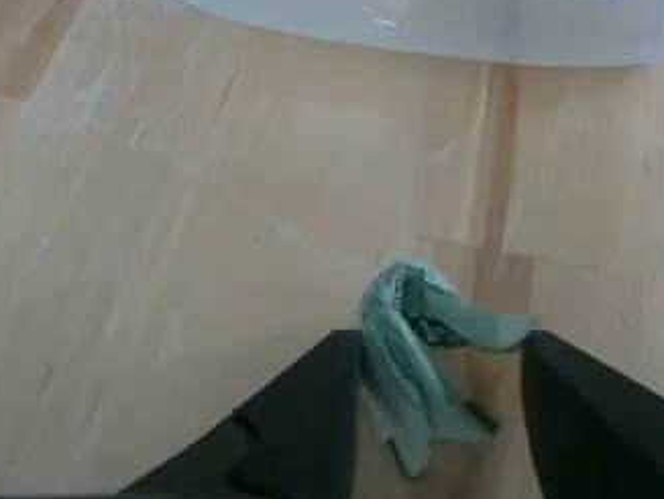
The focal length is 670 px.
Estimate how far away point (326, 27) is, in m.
0.149
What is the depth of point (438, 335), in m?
0.110
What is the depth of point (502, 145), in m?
0.137
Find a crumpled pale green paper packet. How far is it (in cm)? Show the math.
Location: (416, 349)
Opposite edges: (397, 457), (455, 289)
Size in pixels = √((455 - 397)² + (457 - 289)²) = 178 px
Real size ≈ 2.9 cm
Depth = focal length · real size / size in pixels = 670 · 2.9 / 178 = 10.9 cm
